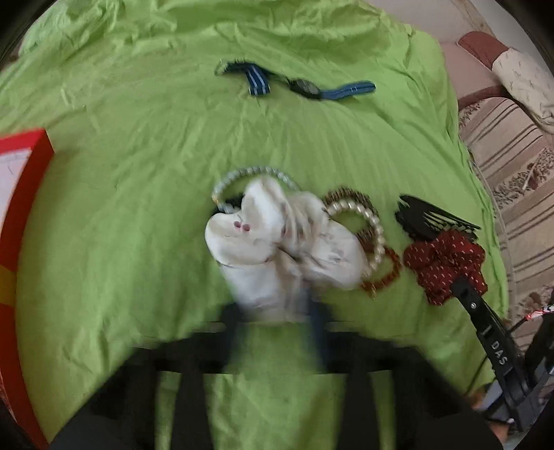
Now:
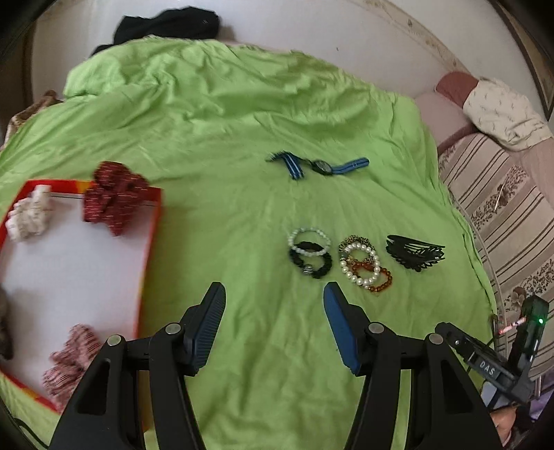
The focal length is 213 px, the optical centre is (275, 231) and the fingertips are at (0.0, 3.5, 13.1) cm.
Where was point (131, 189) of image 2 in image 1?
out of view
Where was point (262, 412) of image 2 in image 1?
out of view
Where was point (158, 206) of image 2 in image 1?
[32, 155]
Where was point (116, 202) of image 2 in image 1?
out of view
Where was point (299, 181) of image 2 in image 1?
[262, 99]
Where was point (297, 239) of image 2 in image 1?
[234, 188]
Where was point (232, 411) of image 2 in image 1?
out of view
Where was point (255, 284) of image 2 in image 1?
[128, 280]
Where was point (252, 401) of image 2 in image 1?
out of view
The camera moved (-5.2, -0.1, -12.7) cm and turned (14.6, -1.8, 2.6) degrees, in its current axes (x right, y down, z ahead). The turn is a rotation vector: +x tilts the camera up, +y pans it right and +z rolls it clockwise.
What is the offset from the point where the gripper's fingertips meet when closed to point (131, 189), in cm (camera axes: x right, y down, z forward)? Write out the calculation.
Match in image 1: out of view, so can't triangulate
Estimated depth ≈ 18.3 cm
Right of the camera ≈ -15.1 cm
Down from the camera ≈ -4.3 cm
From the fingertips = (right, down, depth) - fingertips = (-15.1, -4.3, 18.3) - (0.0, 3.5, 13.1) = (-15.1, -7.8, 5.2) cm
Between the fingers? no
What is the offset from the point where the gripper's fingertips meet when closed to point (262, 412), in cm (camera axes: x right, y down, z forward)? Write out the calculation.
Match in image 1: out of view, so can't triangulate
Estimated depth ≈ 13.5 cm
Right of the camera ≈ -1.1 cm
Down from the camera ≈ 15.8 cm
From the fingertips = (right, down, depth) - fingertips = (-1.1, 15.8, 13.5) - (0.0, 3.5, 13.1) = (-1.1, 12.3, 0.4) cm
Between the fingers? no
